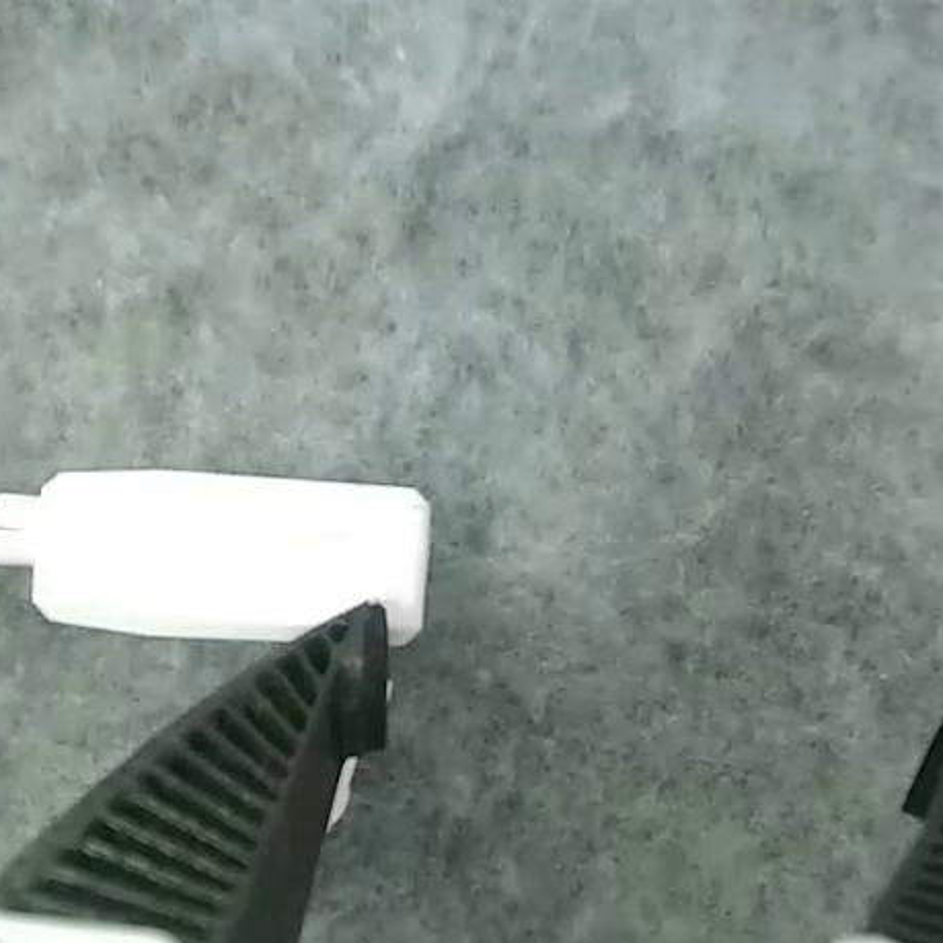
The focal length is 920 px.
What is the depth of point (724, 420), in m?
0.160
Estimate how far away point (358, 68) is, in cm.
15.8
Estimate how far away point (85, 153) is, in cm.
14.8
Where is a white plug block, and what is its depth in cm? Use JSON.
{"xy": [146, 553], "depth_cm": 13.1}
